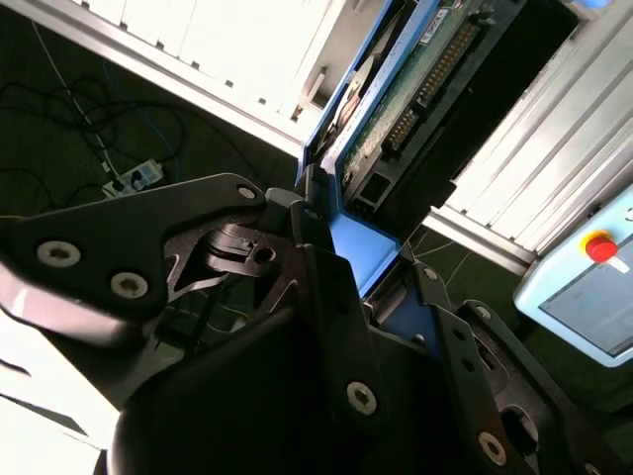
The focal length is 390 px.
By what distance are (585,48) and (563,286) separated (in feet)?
0.921

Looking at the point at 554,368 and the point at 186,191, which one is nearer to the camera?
the point at 186,191

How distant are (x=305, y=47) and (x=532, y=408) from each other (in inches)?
15.57

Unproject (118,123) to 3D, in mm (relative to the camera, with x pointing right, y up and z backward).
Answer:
(-664, 378, -1309)

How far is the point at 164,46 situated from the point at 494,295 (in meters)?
1.580

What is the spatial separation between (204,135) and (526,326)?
4.963ft

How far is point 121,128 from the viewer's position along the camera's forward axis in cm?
131.6

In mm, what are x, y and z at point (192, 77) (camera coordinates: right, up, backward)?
(-135, 173, -426)

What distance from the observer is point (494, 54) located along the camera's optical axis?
105mm

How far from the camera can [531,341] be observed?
66.71 inches

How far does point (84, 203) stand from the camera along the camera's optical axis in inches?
57.06

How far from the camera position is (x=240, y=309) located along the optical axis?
5.391 feet

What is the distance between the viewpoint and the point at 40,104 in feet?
4.218

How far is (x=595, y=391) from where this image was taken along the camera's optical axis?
186.1 cm

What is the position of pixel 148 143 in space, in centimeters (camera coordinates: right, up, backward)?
(-57.2, 31.5, -133.9)

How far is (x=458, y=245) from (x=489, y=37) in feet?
4.903

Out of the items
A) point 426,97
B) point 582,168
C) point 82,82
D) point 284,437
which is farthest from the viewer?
point 82,82

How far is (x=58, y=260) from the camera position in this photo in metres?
0.065

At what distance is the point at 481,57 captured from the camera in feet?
0.349

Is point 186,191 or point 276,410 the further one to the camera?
point 186,191

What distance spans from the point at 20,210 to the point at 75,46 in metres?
0.676

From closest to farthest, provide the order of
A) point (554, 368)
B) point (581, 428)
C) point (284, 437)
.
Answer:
point (284, 437)
point (581, 428)
point (554, 368)

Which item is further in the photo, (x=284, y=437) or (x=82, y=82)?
(x=82, y=82)
